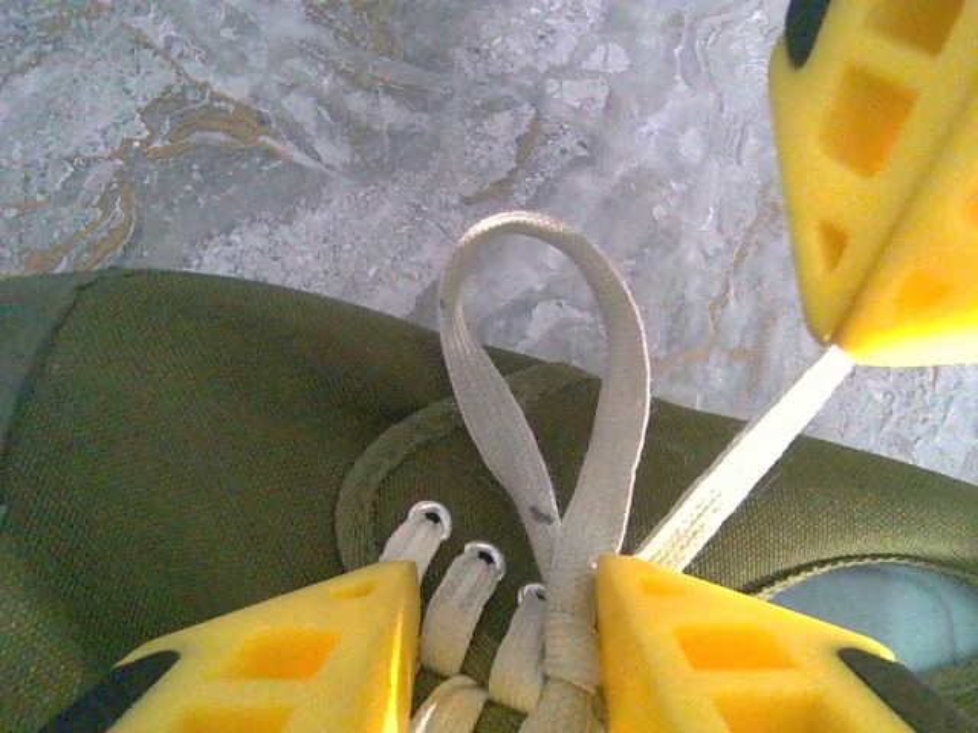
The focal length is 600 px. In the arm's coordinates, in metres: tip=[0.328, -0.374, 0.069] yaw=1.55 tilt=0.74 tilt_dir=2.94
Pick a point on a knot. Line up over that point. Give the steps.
Knot: pixel (569, 634)
Going straight down, the gripper lands at: (501, 591)
Gap right in the picture ~ 0.007 m
Gap up in the picture ~ -0.006 m
Picture right, in the arm's axes = (cos(yaw), sin(yaw)) = (cos(1.55), sin(1.55)) = (0.021, 1.000)
Picture up, in the arm's axes = (-sin(yaw), cos(yaw)) = (-1.000, 0.021)
Move = gap right * picture right + gap up * picture up = 0.007 * (0.021, 1.000) + (-0.006) * (-1.000, 0.021) = (0.006, 0.007) m
Target = tip + move = (0.328, -0.374) + (0.006, 0.007) = (0.334, -0.367) m
Distance to move = sqrt(0.006**2 + 0.007**2) = 0.009 m
Already lined up (within 0.02 m)? 0.009 < 0.02, so yes
